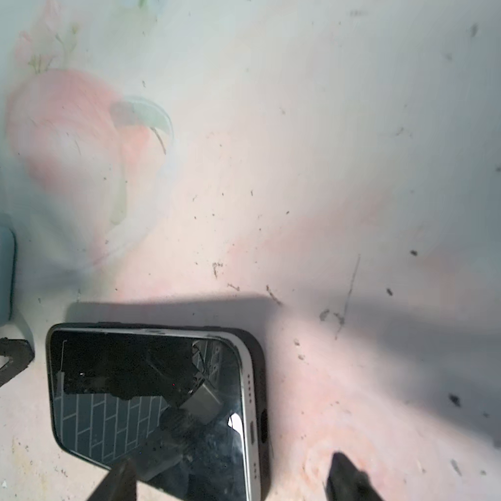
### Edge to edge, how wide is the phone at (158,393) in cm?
7.0 cm

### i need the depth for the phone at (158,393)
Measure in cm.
15.3 cm

